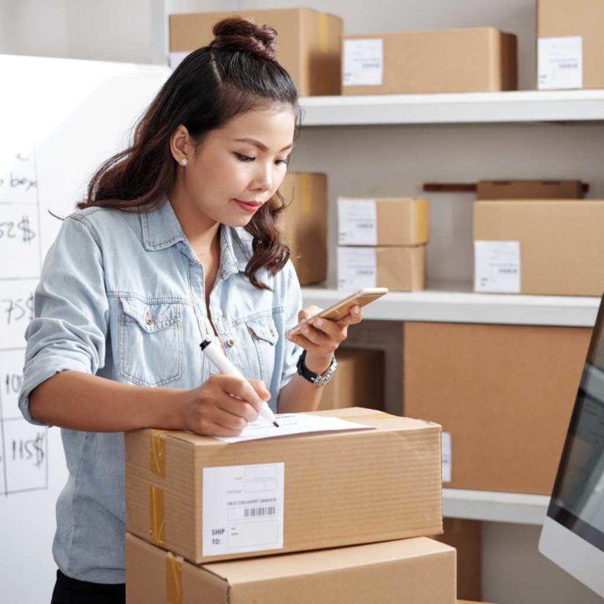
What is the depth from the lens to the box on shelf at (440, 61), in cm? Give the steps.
Edges: (341, 64), (517, 58)
Physical size parallel to the image plane ≈ 39.6 cm
Size in the image = √((517 − 341)² + (64 − 58)²) = 176 px
Focal length ≈ 980 px
Depth = focal length × physical size / size in the image = 980 × 39.6 / 176 = 220.5 cm
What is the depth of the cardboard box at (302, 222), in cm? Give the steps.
Edges: (303, 172), (302, 286)
Physical size parallel to the image plane ≈ 28.1 cm
Size in the image = √((303 − 302)² + (286 − 172)²) = 114 px
Depth = focal length × physical size / size in the image = 980 × 28.1 / 114 = 241.6 cm
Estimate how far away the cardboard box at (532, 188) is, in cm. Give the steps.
Edges: (476, 190), (587, 189)
Physical size parallel to the image plane ≈ 27.9 cm
Size in the image = √((587 − 476)² + (190 − 189)²) = 111 px
Depth = focal length × physical size / size in the image = 980 × 27.9 / 111 = 246.3 cm
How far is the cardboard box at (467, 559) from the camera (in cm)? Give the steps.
Edges: (459, 519), (459, 599)
Physical size parallel to the image plane ≈ 21.1 cm
Size in the image = 599 − 519 = 80 px
Depth = focal length × physical size / size in the image = 980 × 21.1 / 80 = 258.5 cm
